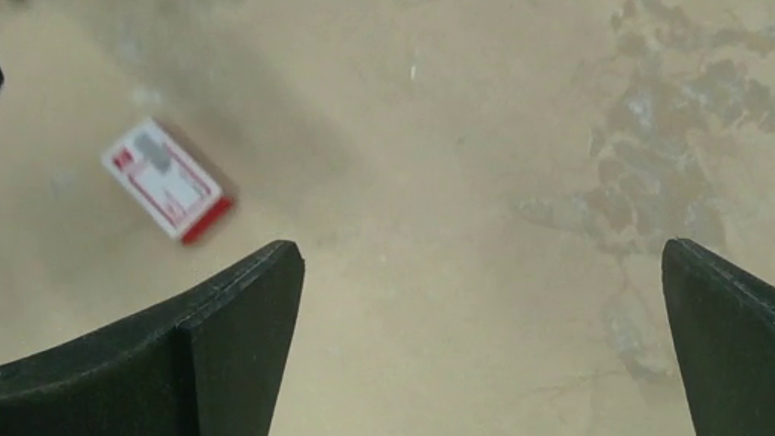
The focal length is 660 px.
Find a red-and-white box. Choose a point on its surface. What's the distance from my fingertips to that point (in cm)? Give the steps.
Where the fingertips would meet: pixel (480, 251), depth ≈ 15.0 cm
Red-and-white box: pixel (150, 164), depth ≈ 36.4 cm
Ahead = object depth − fingertip depth = 36.4 − 15.0 = 21.4 cm
Right of the fingertips ≈ -18.5 cm
Down from the fingertips ≈ -2.6 cm
Straight-line distance = √(ahead² + right² + down²) = √(21.4² + (-18.5)² + (-2.6)²) = 28.4 cm
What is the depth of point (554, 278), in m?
0.360
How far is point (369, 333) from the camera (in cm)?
35.0
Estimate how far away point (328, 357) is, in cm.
34.6
